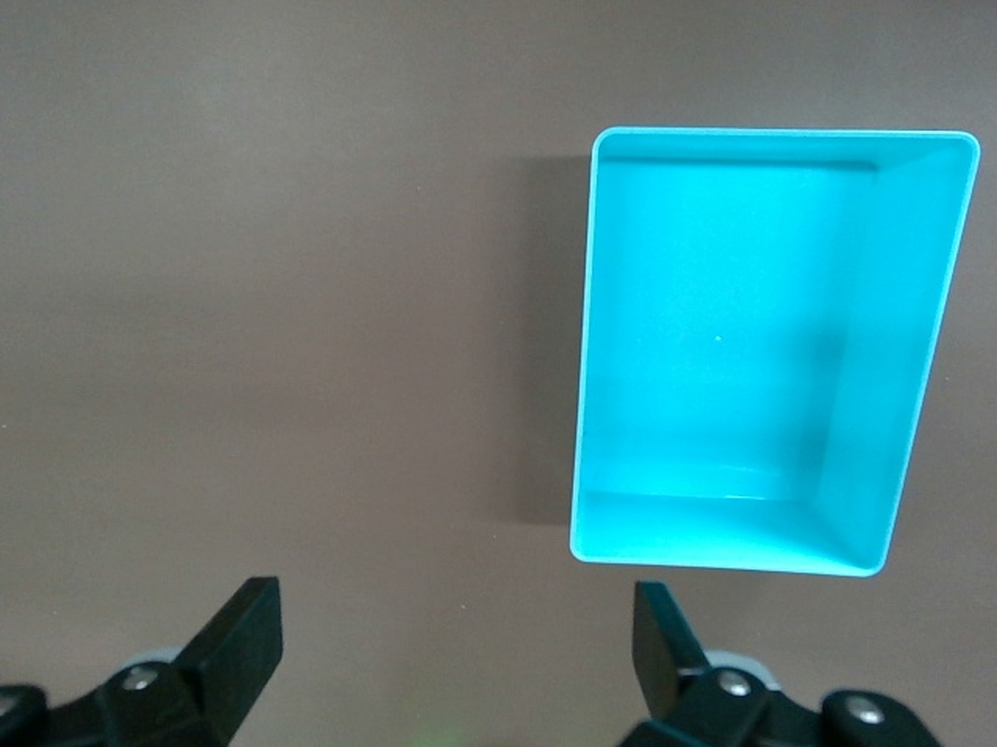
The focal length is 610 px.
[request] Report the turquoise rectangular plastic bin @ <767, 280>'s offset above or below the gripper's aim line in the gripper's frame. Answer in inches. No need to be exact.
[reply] Shift 4 in up.
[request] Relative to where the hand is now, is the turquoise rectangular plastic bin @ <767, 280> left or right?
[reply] Should be right.
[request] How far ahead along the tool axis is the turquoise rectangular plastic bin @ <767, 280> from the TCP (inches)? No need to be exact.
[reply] 14 in in the pointing direction.
